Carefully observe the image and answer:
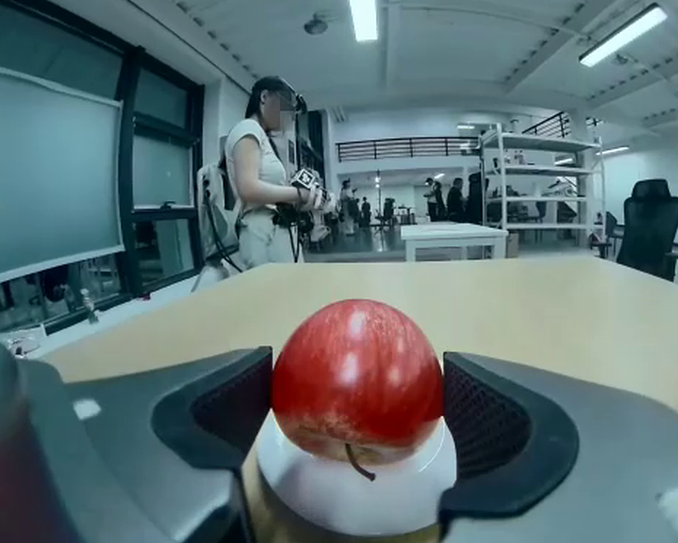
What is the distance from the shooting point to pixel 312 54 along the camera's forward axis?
183.2 cm

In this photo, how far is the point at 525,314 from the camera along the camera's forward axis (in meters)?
0.226

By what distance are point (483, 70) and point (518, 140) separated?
3.644ft

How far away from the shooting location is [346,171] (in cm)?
524.2

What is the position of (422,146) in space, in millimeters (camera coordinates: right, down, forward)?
(2103, -3160, 4785)

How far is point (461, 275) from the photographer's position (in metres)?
0.415

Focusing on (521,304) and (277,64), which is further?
(277,64)

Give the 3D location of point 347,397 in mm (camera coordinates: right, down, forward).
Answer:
(2, 42, 69)

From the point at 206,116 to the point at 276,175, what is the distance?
204.0cm

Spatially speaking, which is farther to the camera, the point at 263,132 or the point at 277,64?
the point at 277,64

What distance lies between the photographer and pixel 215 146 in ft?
6.381

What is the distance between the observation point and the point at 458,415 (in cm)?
7.2

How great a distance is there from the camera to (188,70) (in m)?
1.458

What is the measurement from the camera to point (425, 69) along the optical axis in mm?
2043

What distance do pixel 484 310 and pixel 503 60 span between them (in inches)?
138.06

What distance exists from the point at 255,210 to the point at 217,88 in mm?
2214

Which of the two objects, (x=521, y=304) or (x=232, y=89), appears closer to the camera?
(x=521, y=304)
